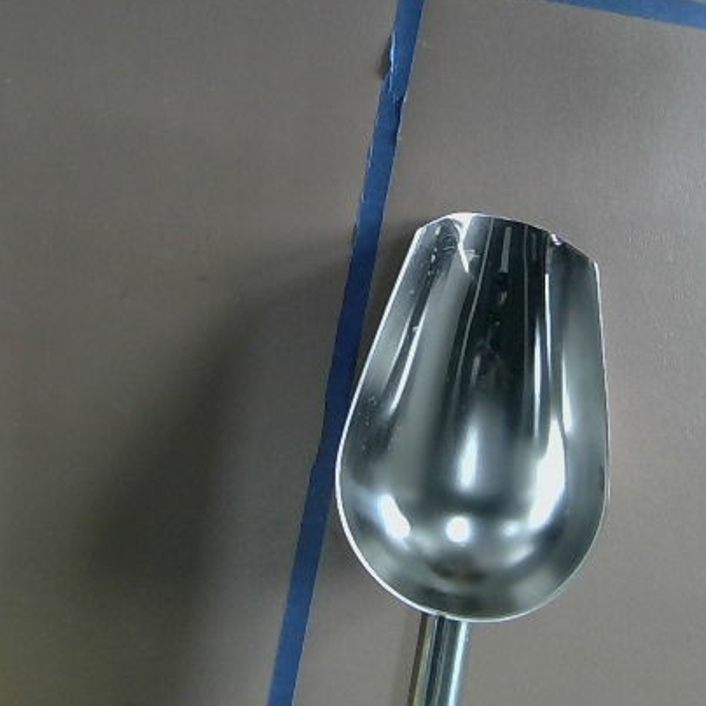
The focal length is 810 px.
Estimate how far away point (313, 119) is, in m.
0.321
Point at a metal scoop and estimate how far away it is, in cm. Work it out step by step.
Location: (479, 427)
Opposite edges: (471, 214), (471, 622)
Span in pixels = 622 - 214 = 408 px
True span ≈ 15.0 cm
Depth = focal length × true span / span in pixels = 810 × 15.0 / 408 = 29.8 cm
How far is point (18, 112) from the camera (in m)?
0.322
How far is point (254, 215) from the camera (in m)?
0.323
